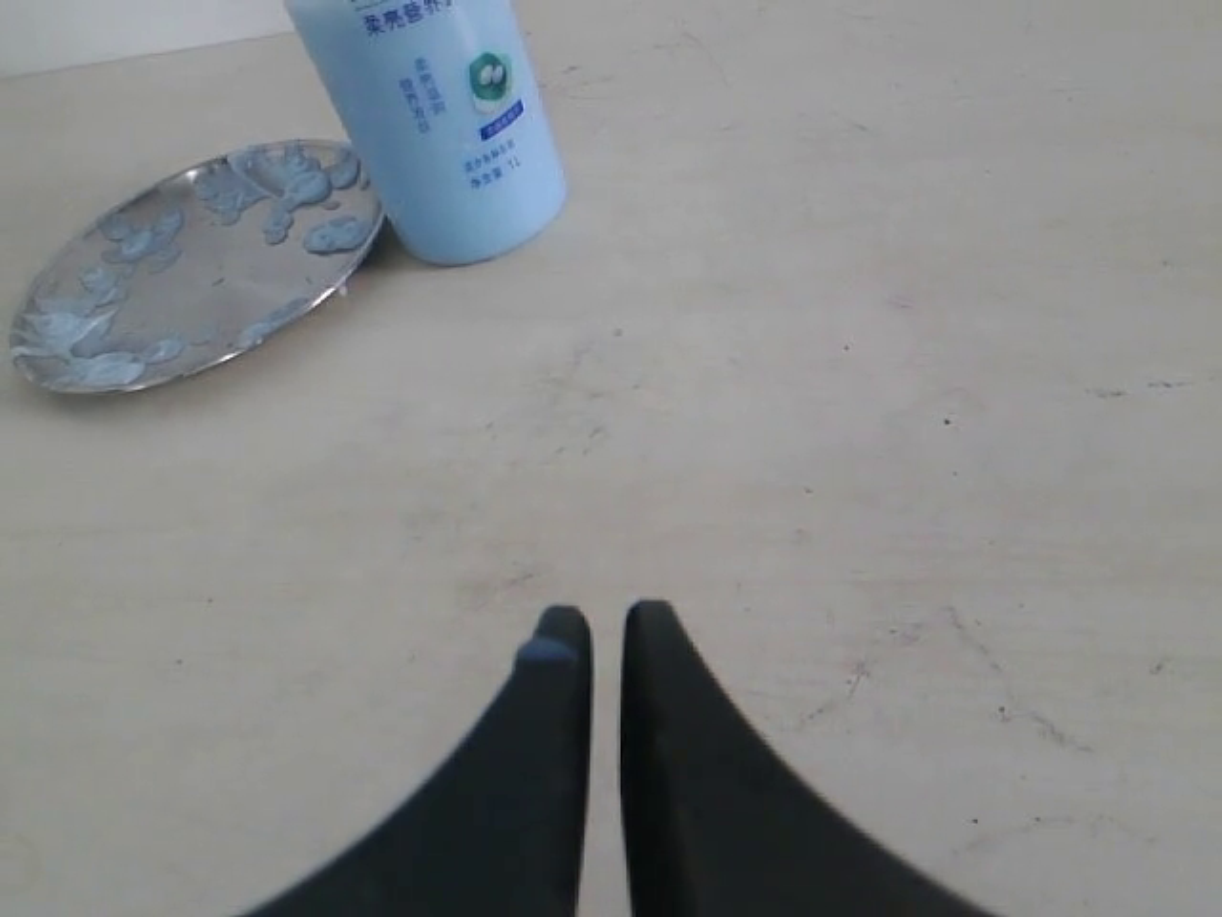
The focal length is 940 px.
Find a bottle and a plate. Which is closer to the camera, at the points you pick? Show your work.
Bottle: at (426, 77), depth ≈ 38.1 cm
Plate: at (214, 258), depth ≈ 51.3 cm
Depths: 38.1 < 51.3
Closer: bottle
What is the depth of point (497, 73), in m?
0.40
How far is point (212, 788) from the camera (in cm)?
28.1
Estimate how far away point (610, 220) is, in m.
0.44
